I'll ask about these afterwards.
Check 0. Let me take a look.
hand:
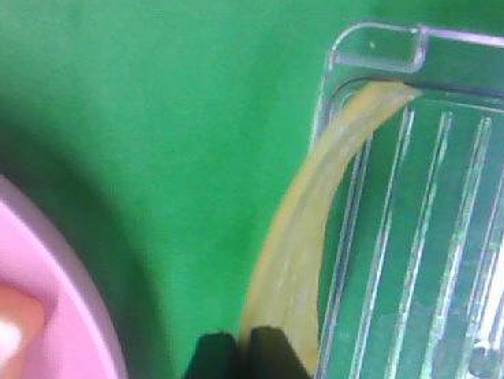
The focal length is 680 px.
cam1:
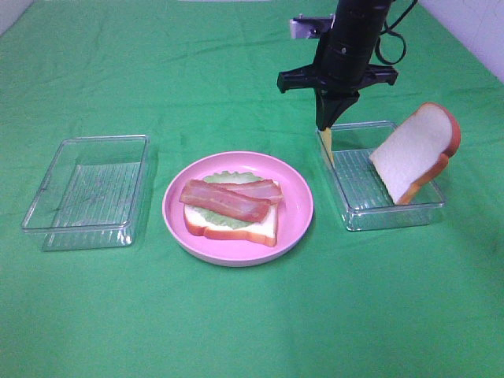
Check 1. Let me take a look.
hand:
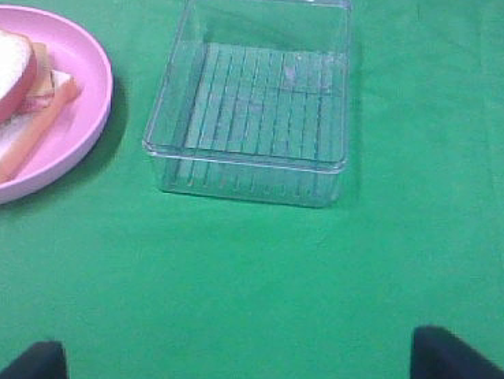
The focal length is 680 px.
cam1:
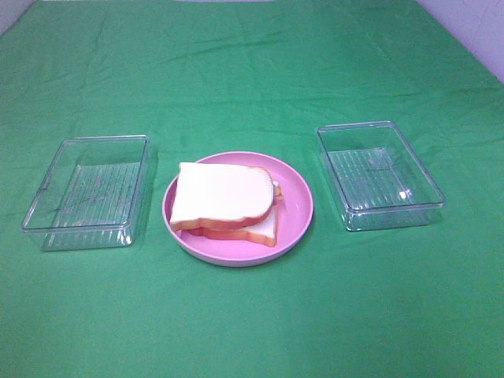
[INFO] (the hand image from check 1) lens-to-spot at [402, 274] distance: 0.432 m
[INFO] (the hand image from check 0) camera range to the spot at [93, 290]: 0.205 m
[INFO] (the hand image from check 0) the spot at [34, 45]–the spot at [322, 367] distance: 0.140 m
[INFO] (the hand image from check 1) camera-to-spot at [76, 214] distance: 0.453 m
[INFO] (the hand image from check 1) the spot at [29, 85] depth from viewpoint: 0.485 m
